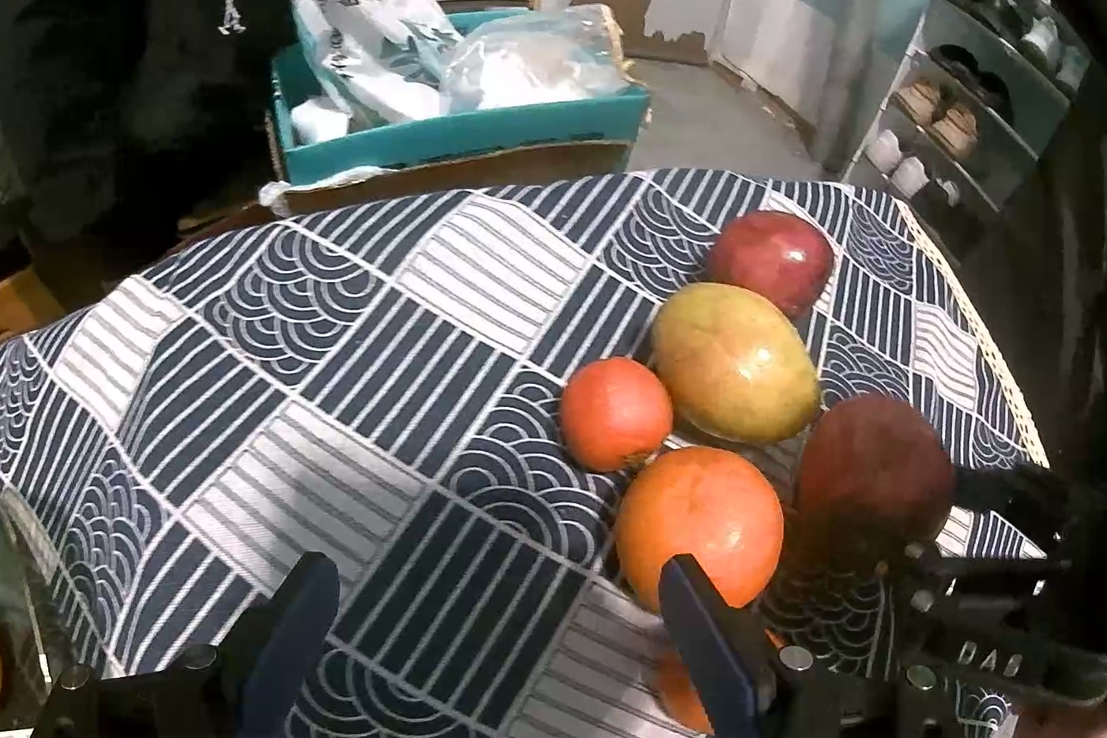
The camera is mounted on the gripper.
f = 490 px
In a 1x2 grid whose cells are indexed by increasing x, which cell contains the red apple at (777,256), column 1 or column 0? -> column 1
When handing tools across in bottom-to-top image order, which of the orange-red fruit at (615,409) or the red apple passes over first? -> the orange-red fruit
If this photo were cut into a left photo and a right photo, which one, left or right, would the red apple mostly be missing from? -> left
